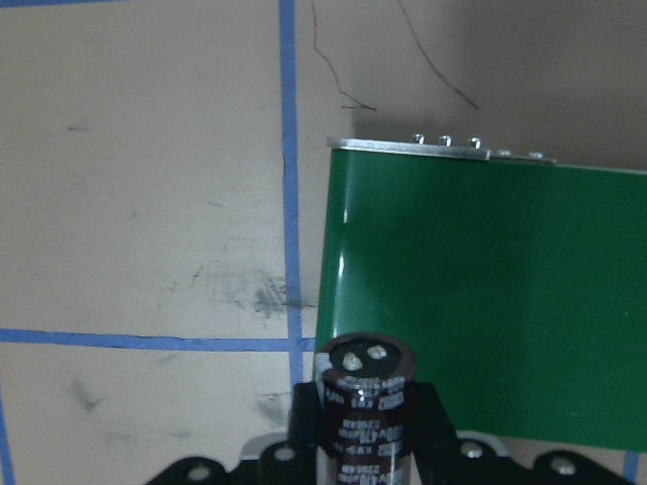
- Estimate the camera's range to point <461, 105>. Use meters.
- It's 0.298 meters away.
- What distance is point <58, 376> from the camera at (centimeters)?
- I'd estimate 36.7 centimeters.
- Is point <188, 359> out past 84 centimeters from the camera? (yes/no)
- No.
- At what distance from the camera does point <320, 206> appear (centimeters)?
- Maybe 32.0 centimeters.
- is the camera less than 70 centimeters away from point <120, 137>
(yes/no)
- Yes.
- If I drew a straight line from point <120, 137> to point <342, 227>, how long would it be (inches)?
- About 7.1 inches.
